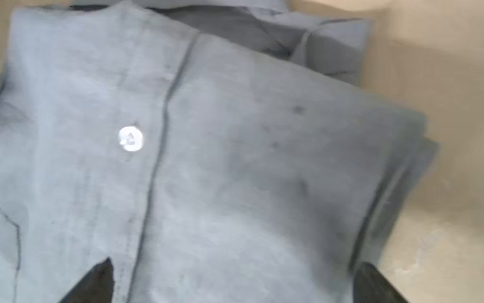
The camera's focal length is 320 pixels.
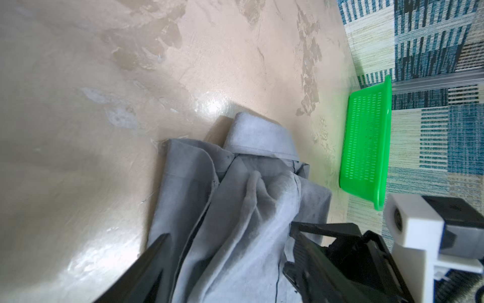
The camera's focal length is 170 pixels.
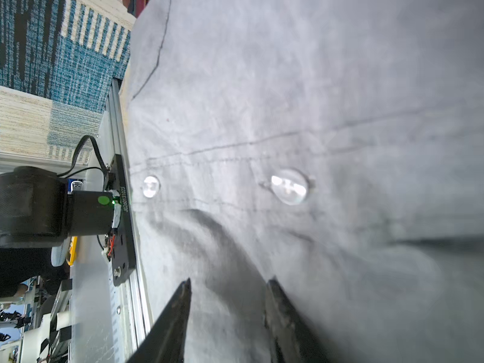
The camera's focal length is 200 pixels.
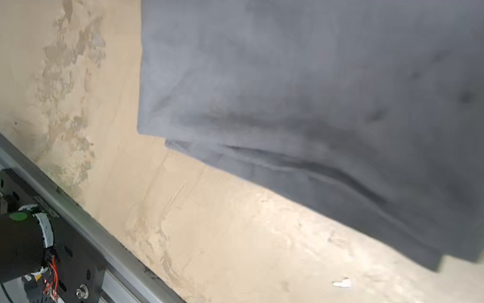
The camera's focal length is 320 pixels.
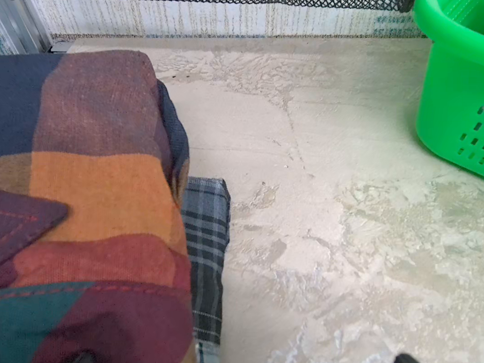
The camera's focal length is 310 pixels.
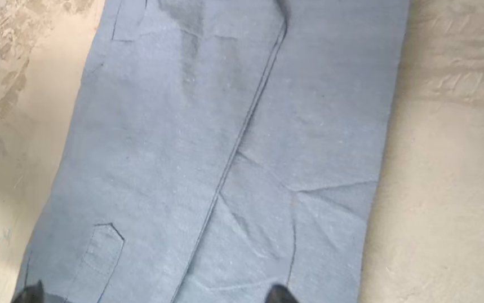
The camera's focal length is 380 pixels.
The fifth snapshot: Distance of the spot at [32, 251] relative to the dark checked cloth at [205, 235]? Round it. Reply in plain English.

Measured point to point, the dark checked cloth at [205, 235] and the spot at [32, 251] are 3 in apart.

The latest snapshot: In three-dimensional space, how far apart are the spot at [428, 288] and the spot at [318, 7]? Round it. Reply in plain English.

The distance from the spot at [428, 288] to the spot at [318, 7] is 7 in.

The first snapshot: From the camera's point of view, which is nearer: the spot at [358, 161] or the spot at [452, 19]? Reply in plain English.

Of the spot at [358, 161] and the spot at [452, 19], the lower depth value goes to the spot at [358, 161].

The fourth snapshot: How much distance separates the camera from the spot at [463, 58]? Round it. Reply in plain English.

Looking through the camera, the spot at [463, 58] is about 4 in away.

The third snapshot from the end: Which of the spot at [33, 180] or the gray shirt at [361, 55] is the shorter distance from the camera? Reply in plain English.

Weighing the spot at [33, 180] against the gray shirt at [361, 55] for camera distance, the nearer is the gray shirt at [361, 55].

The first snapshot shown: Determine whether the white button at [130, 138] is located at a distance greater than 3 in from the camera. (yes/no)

yes

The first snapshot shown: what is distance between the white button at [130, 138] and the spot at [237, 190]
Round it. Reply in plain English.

Between the white button at [130, 138] and the spot at [237, 190], the distance is 2 in.

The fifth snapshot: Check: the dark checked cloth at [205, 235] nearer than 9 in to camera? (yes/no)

yes

